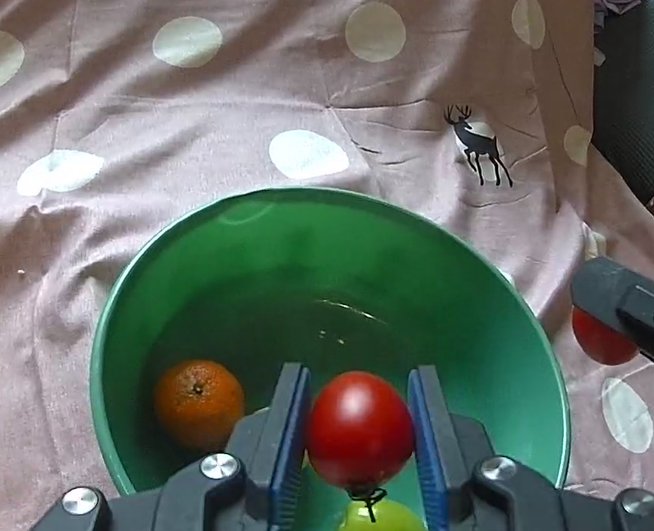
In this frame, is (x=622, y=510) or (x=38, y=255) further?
(x=38, y=255)

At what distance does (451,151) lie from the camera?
444mm

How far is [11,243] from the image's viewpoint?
0.230m

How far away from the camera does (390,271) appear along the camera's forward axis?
10.72 inches

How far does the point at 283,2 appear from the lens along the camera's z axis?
0.443 metres

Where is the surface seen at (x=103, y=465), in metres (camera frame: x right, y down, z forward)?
(-0.096, 0.084, 0.169)

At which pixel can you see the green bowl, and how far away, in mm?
[332, 214], 252 mm

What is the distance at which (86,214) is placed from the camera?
249mm

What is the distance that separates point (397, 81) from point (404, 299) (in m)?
0.283

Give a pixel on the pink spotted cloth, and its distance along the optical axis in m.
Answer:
[210,108], 0.389 m

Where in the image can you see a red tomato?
(360, 427)

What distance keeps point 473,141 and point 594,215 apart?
195mm

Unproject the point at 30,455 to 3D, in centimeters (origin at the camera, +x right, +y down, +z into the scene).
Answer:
(-14.2, 8.8, 17.5)

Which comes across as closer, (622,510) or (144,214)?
(622,510)

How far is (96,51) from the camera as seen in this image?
14.12 inches

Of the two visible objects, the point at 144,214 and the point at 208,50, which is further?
the point at 208,50

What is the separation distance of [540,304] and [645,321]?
0.248m

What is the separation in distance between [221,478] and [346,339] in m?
0.201

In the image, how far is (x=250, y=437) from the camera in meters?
0.092

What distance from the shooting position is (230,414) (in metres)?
0.201
